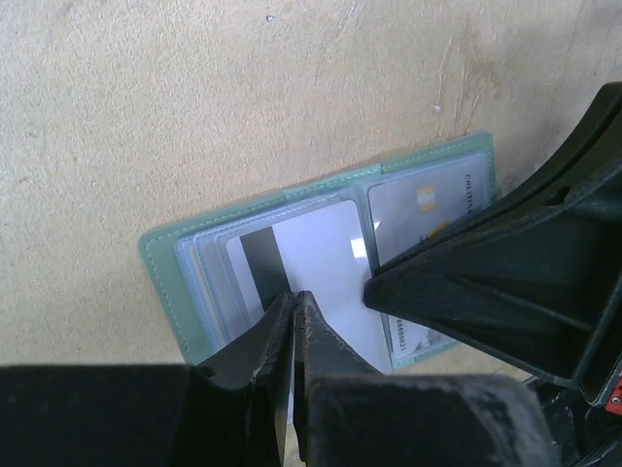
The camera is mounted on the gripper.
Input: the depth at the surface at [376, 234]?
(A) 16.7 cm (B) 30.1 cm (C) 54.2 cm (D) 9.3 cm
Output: (A)
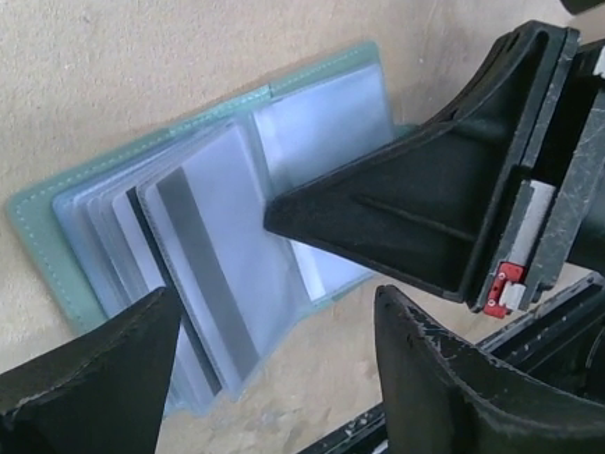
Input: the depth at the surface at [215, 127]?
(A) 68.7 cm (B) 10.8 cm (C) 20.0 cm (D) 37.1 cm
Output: (C)
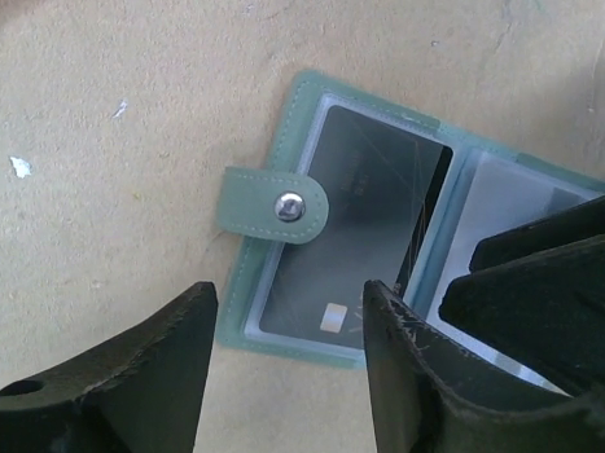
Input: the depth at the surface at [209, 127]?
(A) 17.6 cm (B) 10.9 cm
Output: (A)
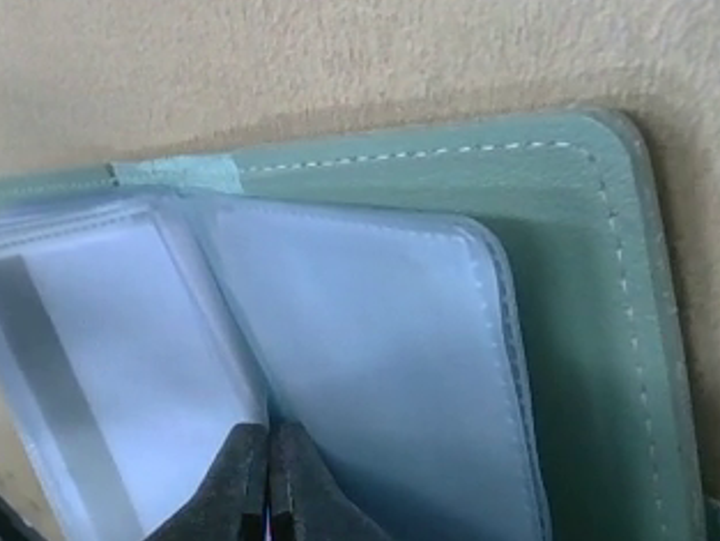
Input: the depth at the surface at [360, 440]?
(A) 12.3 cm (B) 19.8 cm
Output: (A)
